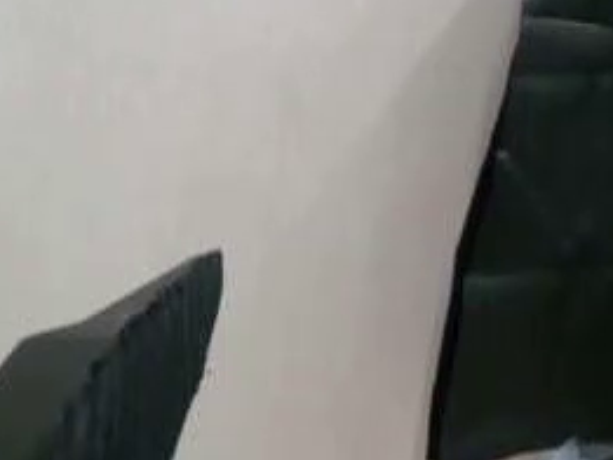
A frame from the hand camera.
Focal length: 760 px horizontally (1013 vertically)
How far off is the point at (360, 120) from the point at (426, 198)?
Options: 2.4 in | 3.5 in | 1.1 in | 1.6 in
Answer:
2.4 in
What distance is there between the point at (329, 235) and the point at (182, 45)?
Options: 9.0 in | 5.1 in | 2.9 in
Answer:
5.1 in
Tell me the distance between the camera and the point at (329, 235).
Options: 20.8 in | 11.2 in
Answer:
20.8 in
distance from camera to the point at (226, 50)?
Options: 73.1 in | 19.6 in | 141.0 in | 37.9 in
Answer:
19.6 in
